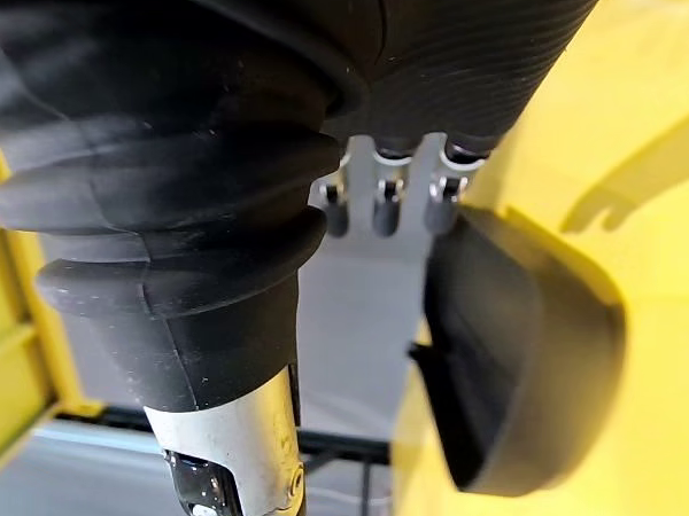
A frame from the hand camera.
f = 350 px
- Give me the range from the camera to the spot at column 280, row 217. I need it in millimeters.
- 62mm
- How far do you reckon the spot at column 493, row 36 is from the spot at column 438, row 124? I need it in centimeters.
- 2.8cm
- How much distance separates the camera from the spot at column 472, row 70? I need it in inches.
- 2.8in
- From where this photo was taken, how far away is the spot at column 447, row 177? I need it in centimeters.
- 15.2cm
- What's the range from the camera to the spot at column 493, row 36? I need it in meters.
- 0.064m
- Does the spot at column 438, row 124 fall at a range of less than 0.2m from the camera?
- yes
